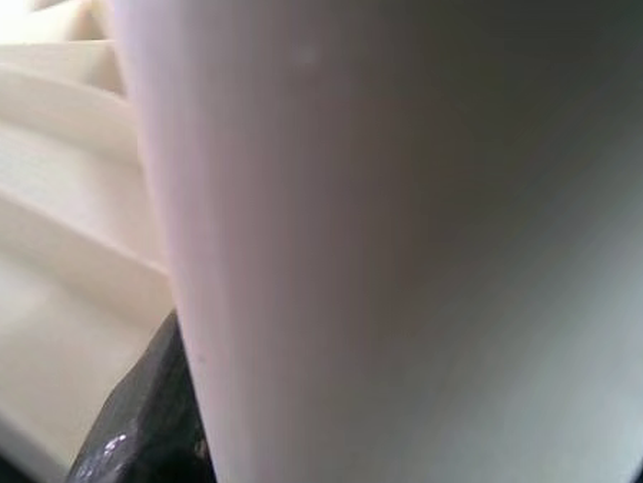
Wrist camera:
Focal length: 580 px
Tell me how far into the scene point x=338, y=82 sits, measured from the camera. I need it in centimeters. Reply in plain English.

That's 4.3 centimeters.

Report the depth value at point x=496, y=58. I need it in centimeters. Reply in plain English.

Roughly 4.0 centimeters from the viewpoint.

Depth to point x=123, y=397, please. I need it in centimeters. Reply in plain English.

Roughly 6.5 centimeters.

